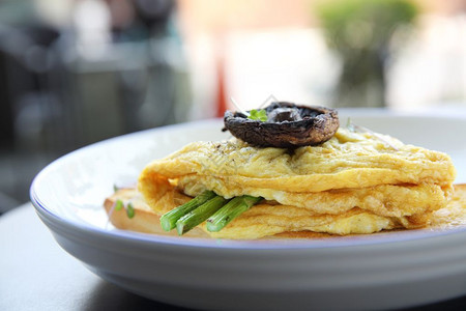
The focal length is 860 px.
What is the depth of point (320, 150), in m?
0.449
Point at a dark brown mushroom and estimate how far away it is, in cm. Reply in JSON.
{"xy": [285, 125], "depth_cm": 44.7}
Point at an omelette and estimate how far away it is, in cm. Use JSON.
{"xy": [307, 184], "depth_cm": 42.8}
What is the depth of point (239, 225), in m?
0.443
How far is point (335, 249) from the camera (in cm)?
33.7
